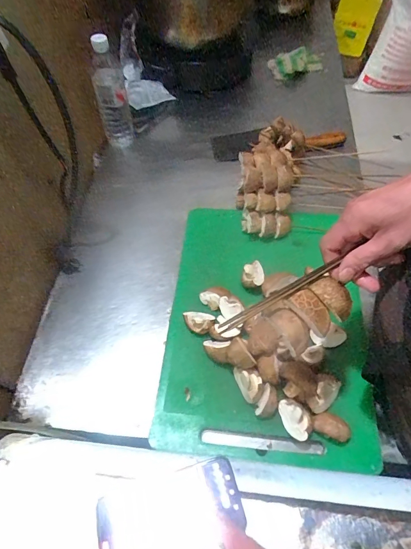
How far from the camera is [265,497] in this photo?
42.2cm

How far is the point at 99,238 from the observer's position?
0.748m

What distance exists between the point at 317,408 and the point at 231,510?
191mm

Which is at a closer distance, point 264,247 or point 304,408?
point 304,408

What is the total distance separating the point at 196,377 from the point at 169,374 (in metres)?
0.043

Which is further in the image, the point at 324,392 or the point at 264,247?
the point at 264,247

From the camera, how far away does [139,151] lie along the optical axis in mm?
913

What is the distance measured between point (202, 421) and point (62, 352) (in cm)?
26.8

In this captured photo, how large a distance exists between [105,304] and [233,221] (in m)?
0.294

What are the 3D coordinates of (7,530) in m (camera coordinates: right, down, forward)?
(-0.227, 0.292, 0.417)

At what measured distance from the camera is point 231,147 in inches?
34.79

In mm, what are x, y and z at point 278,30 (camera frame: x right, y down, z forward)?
(237, -786, 1176)

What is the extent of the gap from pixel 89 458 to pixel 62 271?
361mm

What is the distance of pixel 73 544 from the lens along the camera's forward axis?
0.405 metres

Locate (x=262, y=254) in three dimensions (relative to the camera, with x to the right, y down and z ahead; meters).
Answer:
(0.111, -0.038, 0.708)

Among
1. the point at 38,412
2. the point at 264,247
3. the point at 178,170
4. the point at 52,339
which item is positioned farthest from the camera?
the point at 178,170

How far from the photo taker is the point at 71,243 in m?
0.730

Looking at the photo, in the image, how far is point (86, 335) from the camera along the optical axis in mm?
638

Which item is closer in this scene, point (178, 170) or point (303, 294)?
point (303, 294)

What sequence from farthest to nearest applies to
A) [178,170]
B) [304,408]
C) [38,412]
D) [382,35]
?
[382,35], [178,170], [38,412], [304,408]

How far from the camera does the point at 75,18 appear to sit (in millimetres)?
606

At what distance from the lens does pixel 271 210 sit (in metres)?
0.682

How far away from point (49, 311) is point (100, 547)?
15.60 inches
